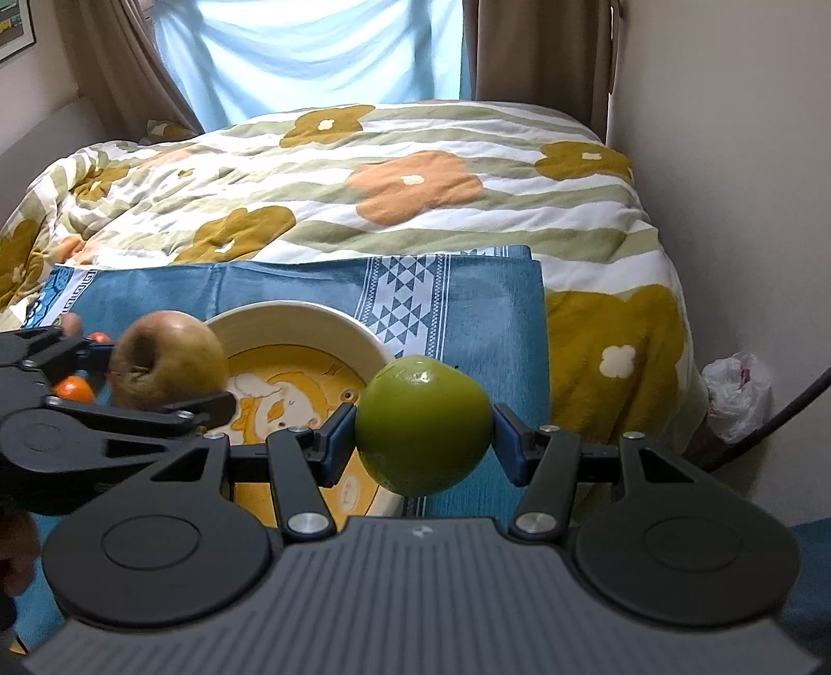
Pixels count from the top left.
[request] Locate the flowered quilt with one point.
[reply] (363, 191)
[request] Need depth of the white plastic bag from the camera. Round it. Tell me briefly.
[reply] 48 centimeters or so.
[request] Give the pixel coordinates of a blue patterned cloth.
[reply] (467, 311)
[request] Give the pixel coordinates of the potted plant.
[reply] The camera can't see the potted plant from here.
